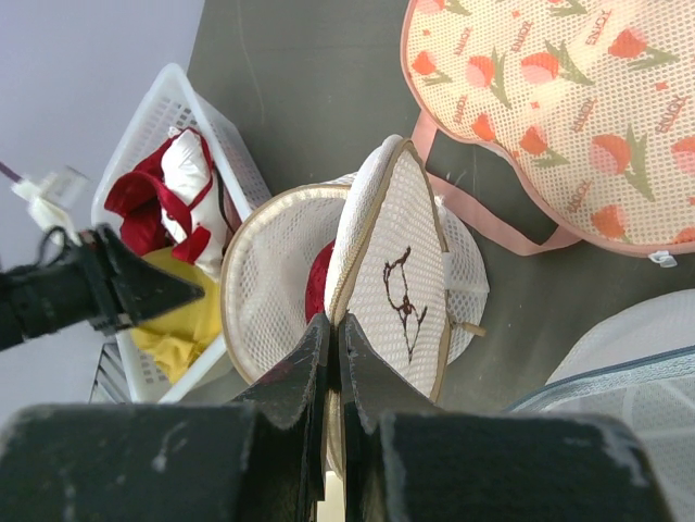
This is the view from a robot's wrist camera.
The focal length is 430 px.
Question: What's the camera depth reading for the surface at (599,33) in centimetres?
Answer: 27.9 cm

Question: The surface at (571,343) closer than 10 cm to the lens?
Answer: no

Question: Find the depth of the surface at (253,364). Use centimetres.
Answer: 32.2 cm

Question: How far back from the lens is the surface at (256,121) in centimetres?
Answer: 55.3 cm

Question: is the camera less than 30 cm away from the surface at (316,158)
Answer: no

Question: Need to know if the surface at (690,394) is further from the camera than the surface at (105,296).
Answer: no

